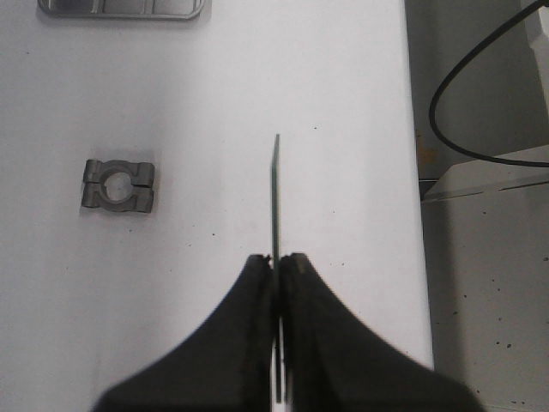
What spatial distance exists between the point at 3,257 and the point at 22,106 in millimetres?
124

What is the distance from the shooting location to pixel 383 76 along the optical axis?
1.196 feet

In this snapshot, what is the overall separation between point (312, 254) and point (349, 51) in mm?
181

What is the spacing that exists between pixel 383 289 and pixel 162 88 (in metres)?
0.244

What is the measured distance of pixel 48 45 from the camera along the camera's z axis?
0.367 meters

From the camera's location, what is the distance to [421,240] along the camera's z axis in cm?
33.2

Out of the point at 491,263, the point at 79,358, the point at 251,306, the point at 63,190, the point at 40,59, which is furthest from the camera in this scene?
the point at 491,263

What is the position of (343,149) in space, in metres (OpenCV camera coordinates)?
(0.057, -0.031, 0.348)

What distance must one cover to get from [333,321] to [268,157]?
26.9cm

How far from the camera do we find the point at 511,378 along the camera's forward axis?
23.79 inches

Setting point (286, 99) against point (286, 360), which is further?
point (286, 99)

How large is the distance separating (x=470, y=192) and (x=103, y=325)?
0.635 meters

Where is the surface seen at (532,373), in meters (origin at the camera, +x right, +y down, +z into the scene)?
(0.351, 0.255, 0.577)

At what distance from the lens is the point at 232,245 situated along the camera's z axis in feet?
1.079

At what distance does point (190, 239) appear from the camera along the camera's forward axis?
0.329 m

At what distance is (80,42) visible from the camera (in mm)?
369

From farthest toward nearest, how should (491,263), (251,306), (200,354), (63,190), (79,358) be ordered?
(491,263) → (63,190) → (79,358) → (251,306) → (200,354)

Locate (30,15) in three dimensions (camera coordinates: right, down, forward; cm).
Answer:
(-21.6, -15.2, 37.4)

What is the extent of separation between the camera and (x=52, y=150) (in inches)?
13.56

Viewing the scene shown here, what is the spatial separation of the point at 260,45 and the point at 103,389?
0.298m

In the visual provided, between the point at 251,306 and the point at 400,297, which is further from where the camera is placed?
the point at 400,297

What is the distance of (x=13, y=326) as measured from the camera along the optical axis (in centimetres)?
31.2

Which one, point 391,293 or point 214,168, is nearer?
point 391,293
